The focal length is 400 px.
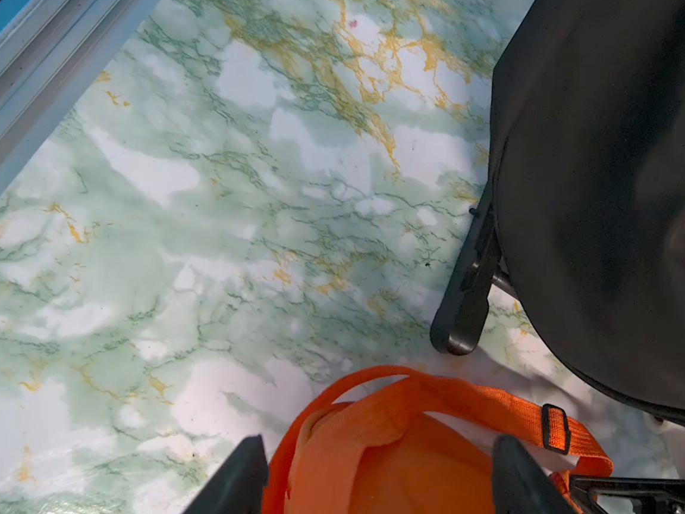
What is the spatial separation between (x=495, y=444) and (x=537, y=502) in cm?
1.8

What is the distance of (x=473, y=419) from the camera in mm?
264

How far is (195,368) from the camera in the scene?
261mm

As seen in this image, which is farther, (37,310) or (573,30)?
(37,310)

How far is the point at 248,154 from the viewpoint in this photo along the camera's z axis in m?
0.276

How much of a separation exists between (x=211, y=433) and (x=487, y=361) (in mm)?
211

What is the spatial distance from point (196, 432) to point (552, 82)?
28.9 cm

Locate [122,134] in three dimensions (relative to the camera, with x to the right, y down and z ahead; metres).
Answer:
(-0.136, -0.072, 0.255)

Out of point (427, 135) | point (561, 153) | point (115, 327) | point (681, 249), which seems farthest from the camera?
point (427, 135)

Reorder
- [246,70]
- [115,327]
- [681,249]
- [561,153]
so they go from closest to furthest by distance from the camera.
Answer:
[681,249], [561,153], [115,327], [246,70]

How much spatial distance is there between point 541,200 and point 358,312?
0.144 m

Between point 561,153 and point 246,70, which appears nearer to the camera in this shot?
point 561,153

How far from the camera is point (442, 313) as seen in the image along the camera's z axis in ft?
1.001

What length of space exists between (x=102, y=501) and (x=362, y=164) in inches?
9.94

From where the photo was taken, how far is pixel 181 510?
10.05 inches

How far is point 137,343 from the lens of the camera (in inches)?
9.95

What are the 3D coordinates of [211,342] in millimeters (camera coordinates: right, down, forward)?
(-82, 50, 265)

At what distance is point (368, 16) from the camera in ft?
1.011

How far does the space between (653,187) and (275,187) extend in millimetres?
222

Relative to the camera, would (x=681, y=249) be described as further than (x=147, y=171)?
No

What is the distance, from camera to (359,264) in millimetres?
296

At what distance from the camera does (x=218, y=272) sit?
26.8 centimetres

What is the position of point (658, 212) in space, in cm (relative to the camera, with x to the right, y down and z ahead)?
(15.6, -2.1, 18.5)
